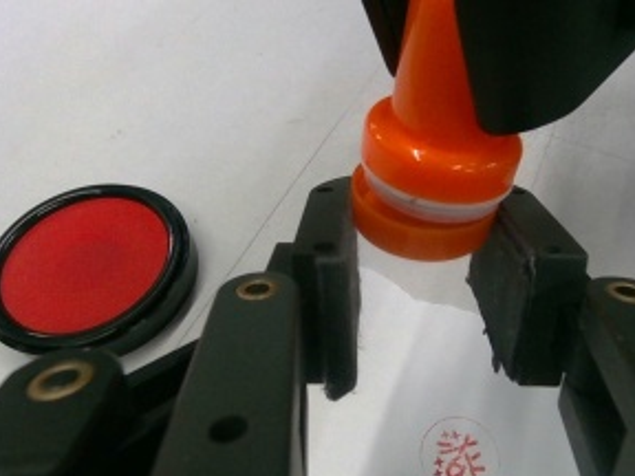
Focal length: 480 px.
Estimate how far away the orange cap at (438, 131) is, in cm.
8.4
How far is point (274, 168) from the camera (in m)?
0.206
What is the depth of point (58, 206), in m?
0.176
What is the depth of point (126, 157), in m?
0.207
